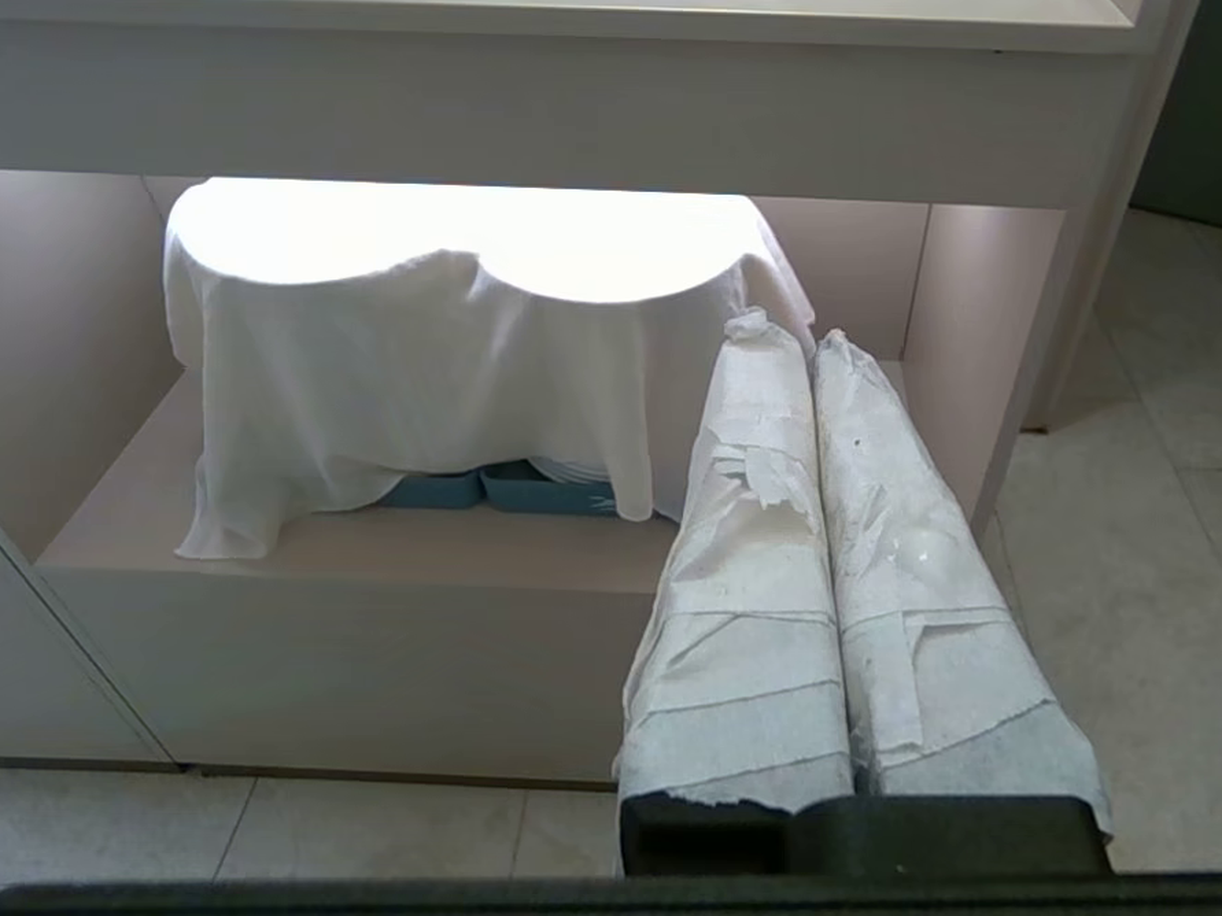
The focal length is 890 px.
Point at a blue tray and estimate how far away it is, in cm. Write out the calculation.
Position in the image: (425, 488)
Endpoints: (385, 495), (484, 488)
Apparent size = sqrt((484 - 385)^2 + (495 - 488)^2) = 99 px
Physical size: about 9.5 cm
Depth = focal length * physical size / apparent size = 890 * 9.5 / 99 = 85.4 cm
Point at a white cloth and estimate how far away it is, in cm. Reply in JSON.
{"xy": [431, 328], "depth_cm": 75.5}
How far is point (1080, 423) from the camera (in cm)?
157.0
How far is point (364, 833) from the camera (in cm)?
105.3
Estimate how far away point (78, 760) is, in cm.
109.5
